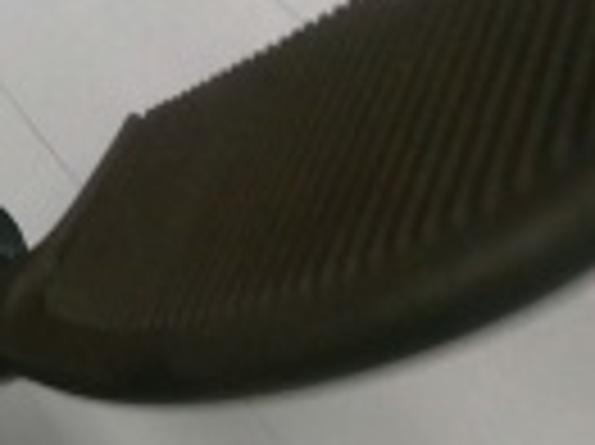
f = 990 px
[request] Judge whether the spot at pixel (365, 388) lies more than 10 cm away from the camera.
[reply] yep
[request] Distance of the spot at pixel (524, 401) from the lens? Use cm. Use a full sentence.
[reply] Along the camera's viewing axis, the spot at pixel (524, 401) is 23.6 cm out.
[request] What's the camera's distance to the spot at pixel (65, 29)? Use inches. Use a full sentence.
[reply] The camera sees the spot at pixel (65, 29) at a depth of 15.0 in.
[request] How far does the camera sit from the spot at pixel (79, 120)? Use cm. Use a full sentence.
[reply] Relative to the camera, the spot at pixel (79, 120) sits at a depth of 35.2 cm.
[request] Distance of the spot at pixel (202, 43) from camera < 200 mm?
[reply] nope
